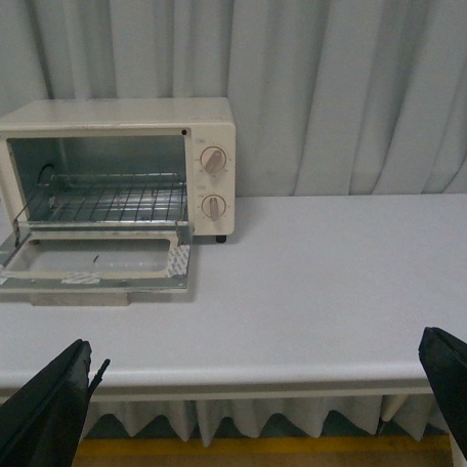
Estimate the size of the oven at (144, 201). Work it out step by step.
Physical size ≈ 35.1 cm
Edge pixels: (2, 201), (234, 201)
Apparent size = 234 - 2 = 232 px
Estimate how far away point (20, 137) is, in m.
0.573
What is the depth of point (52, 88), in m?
0.713
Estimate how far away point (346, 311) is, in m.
0.522
